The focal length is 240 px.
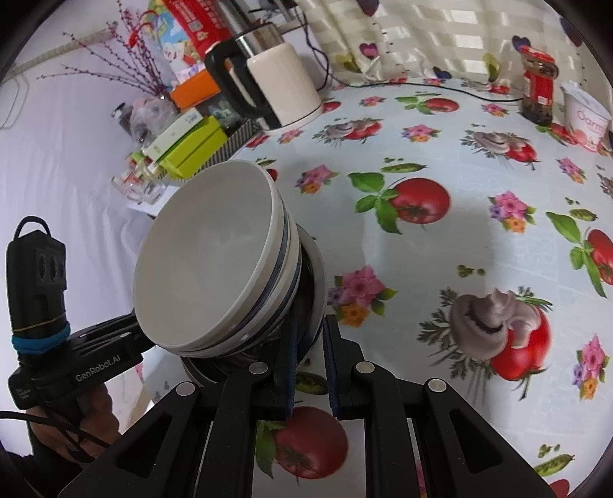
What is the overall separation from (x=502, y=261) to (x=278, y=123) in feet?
1.431

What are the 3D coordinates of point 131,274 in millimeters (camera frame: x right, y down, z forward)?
(-849, 66, 923)

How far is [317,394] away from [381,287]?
4.06 inches

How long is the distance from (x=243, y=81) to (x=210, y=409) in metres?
0.473

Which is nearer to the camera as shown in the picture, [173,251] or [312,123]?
[173,251]

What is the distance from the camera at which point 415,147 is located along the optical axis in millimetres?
260

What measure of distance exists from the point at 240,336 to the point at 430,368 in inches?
5.31

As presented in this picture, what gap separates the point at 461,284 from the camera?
6.34 inches

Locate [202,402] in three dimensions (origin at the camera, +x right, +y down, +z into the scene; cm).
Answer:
(-3.4, 4.7, 6.3)

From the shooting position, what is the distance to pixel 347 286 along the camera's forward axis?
0.206 m

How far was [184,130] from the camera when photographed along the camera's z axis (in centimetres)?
40.7

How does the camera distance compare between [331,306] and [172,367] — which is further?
[172,367]

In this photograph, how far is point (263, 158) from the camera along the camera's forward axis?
399mm

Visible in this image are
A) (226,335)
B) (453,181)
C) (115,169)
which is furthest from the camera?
(115,169)

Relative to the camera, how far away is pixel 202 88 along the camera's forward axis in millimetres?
439

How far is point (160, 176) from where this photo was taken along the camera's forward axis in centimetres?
62.3

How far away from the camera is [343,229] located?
0.787 feet

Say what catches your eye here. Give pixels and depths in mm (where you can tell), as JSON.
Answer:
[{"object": "grey-rimmed plate", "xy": [320, 276], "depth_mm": 132}, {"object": "cream kettle", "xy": [284, 84], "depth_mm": 347}, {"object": "red-lidded jar", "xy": [538, 88]}, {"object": "white tub", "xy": [586, 115]}]
